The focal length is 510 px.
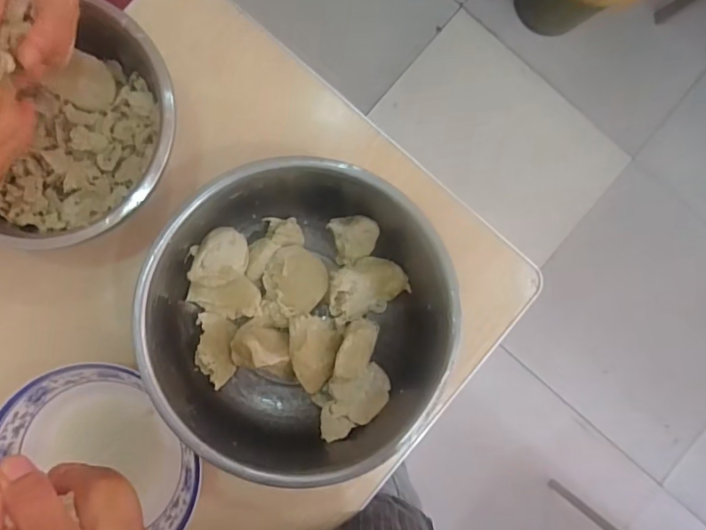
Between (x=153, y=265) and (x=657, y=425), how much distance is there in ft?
4.878

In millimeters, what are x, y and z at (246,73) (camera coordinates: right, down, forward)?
(-122, -213, 566)

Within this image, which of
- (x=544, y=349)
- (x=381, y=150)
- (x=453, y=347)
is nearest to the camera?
(x=453, y=347)

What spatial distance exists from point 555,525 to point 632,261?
2.349 feet

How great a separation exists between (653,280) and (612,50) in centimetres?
61.0

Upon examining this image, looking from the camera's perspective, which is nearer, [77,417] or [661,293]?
[77,417]

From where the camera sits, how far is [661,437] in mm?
1482

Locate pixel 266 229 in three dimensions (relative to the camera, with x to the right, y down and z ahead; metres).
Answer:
(-0.095, -0.037, 0.535)

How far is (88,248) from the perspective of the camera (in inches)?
20.43

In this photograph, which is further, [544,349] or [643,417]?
[544,349]

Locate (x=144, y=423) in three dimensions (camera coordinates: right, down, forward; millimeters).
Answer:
(-211, 160, 493)

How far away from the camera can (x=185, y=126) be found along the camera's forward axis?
0.552m

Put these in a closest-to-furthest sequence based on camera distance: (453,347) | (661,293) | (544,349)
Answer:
1. (453,347)
2. (661,293)
3. (544,349)

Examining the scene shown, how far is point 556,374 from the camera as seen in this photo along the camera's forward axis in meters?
1.625

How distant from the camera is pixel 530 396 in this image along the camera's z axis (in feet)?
4.602

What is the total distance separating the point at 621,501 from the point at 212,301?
1.345 meters

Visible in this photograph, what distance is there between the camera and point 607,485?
141.2 centimetres

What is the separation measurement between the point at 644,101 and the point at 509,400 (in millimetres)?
849

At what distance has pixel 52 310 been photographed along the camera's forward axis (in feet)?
1.667

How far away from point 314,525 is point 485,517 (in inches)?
40.51

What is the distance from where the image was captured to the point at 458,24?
133.7 cm

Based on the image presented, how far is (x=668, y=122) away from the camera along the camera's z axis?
1406 millimetres
